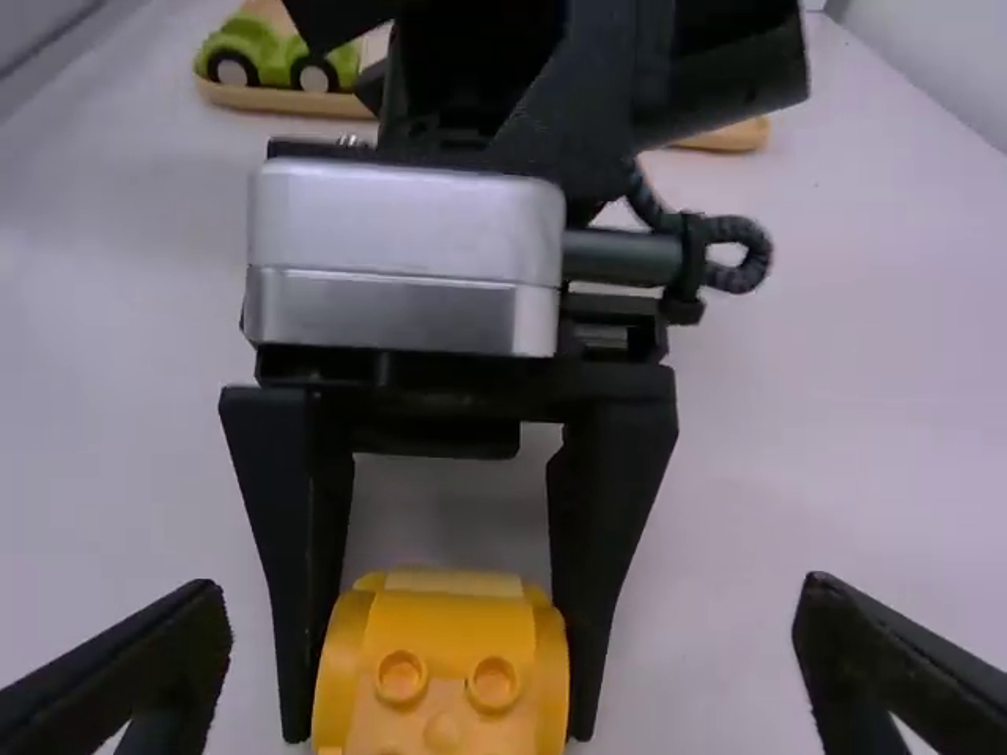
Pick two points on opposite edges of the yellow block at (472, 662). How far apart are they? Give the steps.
Real size ≈ 5.0 cm
Edges: (321, 662), (567, 662)
Apparent size = 567 − 321 = 246 px
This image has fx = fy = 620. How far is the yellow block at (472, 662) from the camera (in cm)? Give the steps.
Depth = focal length × real size ÷ apparent size = 620 × 5.0 ÷ 246 = 12.6 cm
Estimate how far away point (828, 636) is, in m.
0.085
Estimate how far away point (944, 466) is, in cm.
23.3
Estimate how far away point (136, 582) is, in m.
0.172
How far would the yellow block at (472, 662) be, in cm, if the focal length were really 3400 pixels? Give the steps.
Depth = focal length × real size ÷ apparent size = 3400 × 5.0 ÷ 246 = 69.1 cm
